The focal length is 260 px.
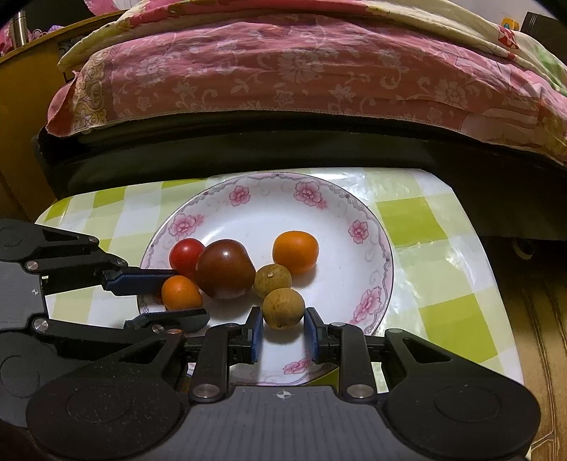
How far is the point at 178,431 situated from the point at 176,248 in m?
0.155

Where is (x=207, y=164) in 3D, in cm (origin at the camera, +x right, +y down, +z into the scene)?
(-8.5, -9.5, 27.1)

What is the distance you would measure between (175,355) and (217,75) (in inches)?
9.60

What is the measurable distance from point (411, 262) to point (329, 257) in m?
0.068

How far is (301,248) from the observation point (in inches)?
6.83

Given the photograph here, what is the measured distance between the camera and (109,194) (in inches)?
10.67

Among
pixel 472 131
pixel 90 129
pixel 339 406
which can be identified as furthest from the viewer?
pixel 90 129

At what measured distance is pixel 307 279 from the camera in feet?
0.608

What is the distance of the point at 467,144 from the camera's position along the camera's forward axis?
225mm

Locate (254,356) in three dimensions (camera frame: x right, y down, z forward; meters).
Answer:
(-0.012, 0.042, 0.099)

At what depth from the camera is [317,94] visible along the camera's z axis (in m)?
0.221

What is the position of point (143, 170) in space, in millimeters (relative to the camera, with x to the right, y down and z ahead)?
(-171, -98, 276)

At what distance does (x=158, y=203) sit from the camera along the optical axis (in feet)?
0.839

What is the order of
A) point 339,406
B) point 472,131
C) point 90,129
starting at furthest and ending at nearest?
point 90,129 > point 472,131 > point 339,406

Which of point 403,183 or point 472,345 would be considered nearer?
point 472,345

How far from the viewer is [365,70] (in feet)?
0.646

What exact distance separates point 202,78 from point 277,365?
10.06 inches

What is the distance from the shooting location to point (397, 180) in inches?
9.65

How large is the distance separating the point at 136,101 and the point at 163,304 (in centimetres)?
23.0

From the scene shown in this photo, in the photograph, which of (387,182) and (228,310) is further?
(387,182)

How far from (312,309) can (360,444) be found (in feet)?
0.329

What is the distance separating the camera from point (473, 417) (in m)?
0.035

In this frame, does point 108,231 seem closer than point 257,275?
No
